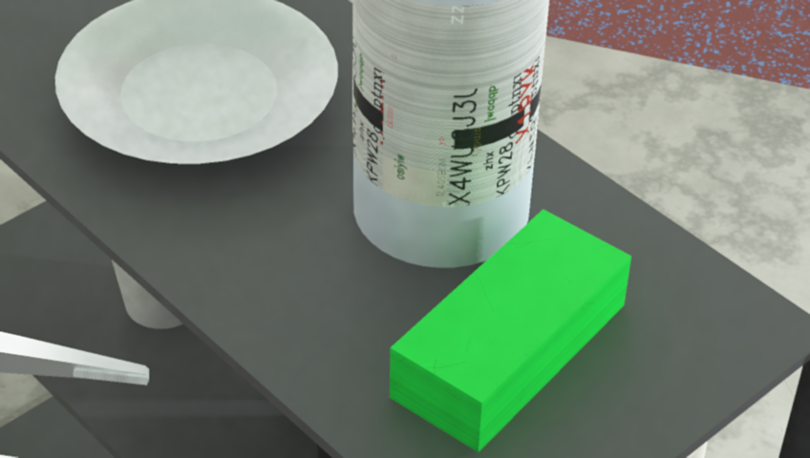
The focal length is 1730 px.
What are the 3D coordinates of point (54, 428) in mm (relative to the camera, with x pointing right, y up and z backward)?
(-246, -141, -1213)

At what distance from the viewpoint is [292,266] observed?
0.831m

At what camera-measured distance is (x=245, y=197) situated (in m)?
0.866

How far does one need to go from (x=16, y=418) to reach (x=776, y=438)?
53.8 centimetres

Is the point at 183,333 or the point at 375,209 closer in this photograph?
the point at 375,209

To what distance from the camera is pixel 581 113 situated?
1488mm

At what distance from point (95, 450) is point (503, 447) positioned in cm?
52.0

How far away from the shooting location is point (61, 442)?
3.950 ft

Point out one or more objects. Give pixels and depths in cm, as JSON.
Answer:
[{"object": "block", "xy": [508, 329], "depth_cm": 75.8}]

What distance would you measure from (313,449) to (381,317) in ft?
0.632

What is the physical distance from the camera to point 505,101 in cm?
77.1

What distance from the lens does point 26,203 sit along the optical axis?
1391mm

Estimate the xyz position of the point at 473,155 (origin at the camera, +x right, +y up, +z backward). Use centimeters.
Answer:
(3.1, 3.4, -78.5)

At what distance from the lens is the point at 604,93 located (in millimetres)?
1508

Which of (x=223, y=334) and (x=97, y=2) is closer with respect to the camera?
(x=223, y=334)

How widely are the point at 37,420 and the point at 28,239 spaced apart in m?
0.178

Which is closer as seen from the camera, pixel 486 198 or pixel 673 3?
pixel 486 198

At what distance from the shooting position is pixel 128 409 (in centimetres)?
99.5
